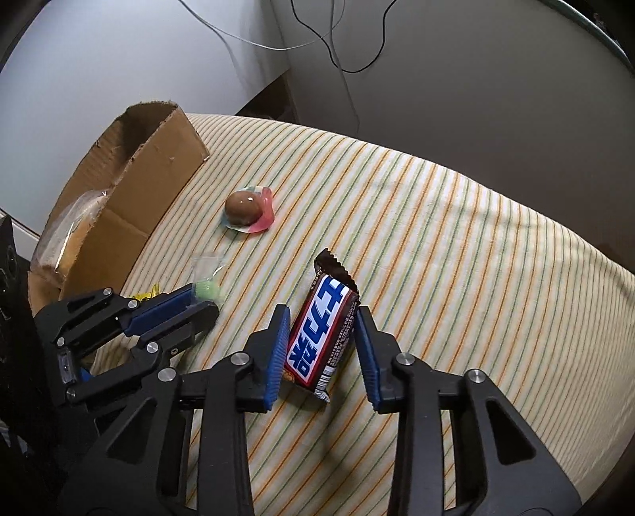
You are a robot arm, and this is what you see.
| the chocolate bar @ (321, 330) distance from viewpoint | 4.3 in |
| point (454, 324) depth | 4.7 in |
| camera depth of point (224, 233) | 6.5 in |
| shallower of point (326, 128) and point (373, 128) | point (373, 128) |
| point (343, 374) depth estimate | 4.7 in |
| point (465, 258) distance from viewpoint | 5.1 in |
| the chocolate bar @ (321, 330) / point (477, 348) distance | 3.6 in |
